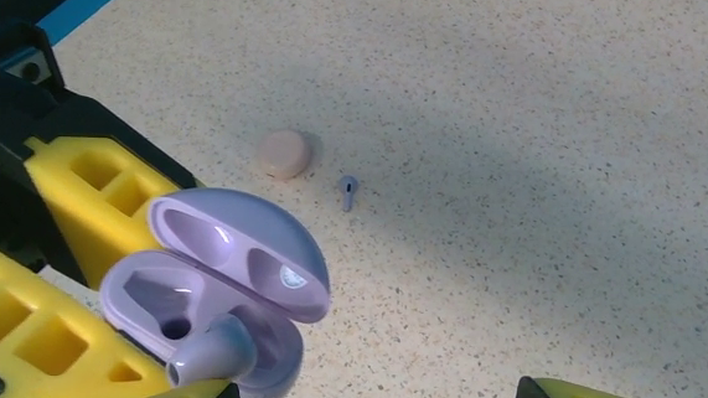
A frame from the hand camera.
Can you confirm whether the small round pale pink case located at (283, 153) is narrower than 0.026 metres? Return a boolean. false
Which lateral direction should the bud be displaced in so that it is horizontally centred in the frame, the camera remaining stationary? right
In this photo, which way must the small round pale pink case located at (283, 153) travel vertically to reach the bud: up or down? down
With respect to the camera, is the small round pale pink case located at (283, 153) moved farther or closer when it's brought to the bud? closer
